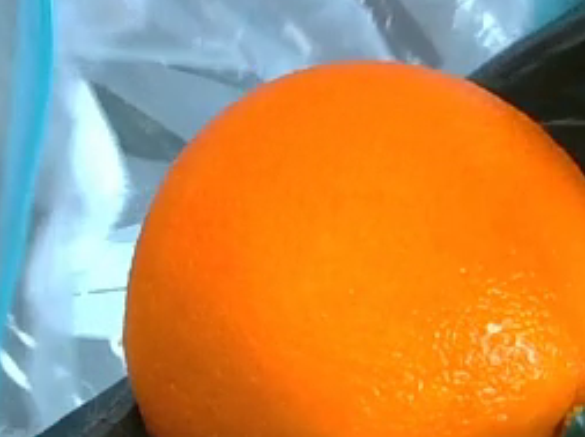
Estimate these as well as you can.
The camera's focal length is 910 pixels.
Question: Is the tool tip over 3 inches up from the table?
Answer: yep

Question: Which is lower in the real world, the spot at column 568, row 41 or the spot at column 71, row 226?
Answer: the spot at column 71, row 226

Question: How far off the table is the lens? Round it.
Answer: 12 inches

